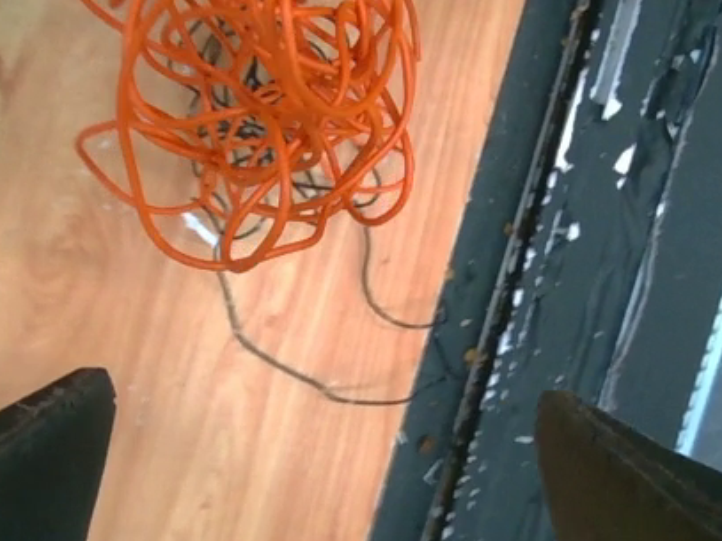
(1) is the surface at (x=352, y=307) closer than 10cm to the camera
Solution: no
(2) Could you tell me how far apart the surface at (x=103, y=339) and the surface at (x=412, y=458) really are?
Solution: about 15.5cm
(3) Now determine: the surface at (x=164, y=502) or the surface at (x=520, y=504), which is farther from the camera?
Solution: the surface at (x=520, y=504)
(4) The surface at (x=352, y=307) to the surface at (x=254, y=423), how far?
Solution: about 6.7cm
